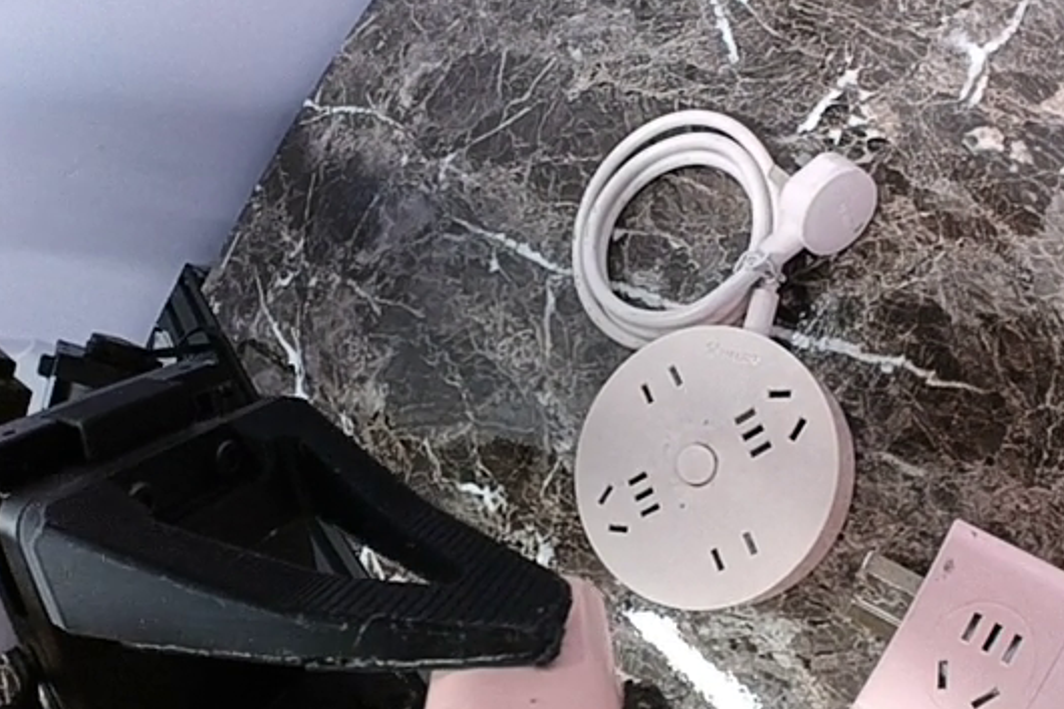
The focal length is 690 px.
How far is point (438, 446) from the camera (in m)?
0.35
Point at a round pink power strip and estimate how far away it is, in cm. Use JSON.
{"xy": [715, 468], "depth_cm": 22.6}
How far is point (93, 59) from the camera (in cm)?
44.8
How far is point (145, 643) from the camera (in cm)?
8.7
